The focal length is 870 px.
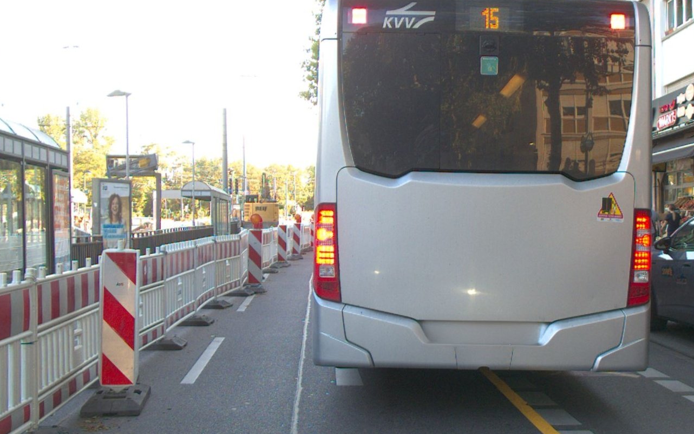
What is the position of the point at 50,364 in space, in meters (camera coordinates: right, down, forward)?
(-2.01, 0.96, 6.11)

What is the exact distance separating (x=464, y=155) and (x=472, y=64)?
2.04ft

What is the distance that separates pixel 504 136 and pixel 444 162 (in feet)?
1.52

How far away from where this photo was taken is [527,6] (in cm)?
631

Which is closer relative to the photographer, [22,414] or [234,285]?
[22,414]

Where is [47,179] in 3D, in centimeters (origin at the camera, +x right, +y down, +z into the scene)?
(-516, -62, 1552)

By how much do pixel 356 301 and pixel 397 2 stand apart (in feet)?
6.80

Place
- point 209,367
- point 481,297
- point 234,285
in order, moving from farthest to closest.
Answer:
point 234,285 > point 209,367 > point 481,297

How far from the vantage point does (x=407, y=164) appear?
6258 millimetres

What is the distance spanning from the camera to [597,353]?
20.2ft

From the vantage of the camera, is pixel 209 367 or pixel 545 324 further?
pixel 209 367

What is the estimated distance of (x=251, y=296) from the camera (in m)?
16.9

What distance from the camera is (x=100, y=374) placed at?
7.03 meters

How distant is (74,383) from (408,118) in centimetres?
310

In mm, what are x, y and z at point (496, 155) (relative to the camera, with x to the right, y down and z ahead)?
(1066, -419, 6195)

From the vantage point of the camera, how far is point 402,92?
625cm

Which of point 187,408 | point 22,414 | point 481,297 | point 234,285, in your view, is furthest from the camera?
point 234,285

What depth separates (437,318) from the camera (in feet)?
20.5

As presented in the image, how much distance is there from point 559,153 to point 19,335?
3767mm

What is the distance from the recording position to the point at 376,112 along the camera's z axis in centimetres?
628

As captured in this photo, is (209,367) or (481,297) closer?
(481,297)

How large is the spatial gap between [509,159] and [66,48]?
19.6 meters

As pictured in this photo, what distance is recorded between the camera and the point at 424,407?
618cm
